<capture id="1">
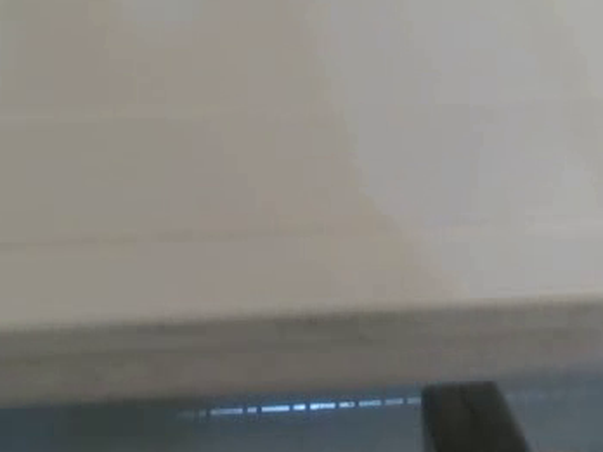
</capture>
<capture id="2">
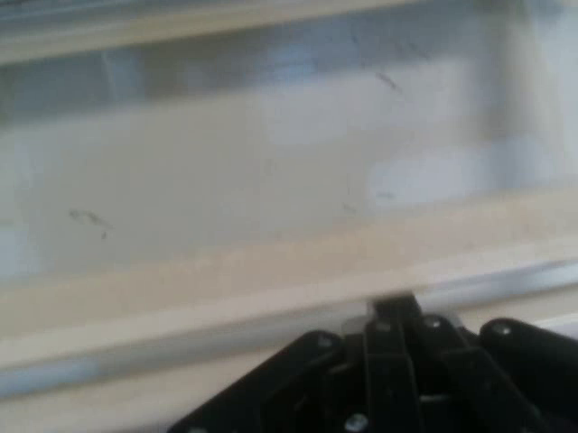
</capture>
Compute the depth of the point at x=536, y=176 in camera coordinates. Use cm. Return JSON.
{"result_cm": 20.5}
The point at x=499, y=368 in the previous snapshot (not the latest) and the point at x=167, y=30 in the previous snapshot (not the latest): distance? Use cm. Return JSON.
{"result_cm": 11.5}
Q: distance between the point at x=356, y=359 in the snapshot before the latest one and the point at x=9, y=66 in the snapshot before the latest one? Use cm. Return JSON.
{"result_cm": 10.7}
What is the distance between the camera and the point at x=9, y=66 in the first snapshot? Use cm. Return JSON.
{"result_cm": 24.8}
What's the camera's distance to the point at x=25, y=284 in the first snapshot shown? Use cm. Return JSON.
{"result_cm": 22.5}
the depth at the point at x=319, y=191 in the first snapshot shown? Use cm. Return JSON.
{"result_cm": 24.2}
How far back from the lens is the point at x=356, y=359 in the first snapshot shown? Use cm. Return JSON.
{"result_cm": 24.4}
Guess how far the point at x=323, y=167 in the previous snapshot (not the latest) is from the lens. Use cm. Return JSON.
{"result_cm": 24.5}
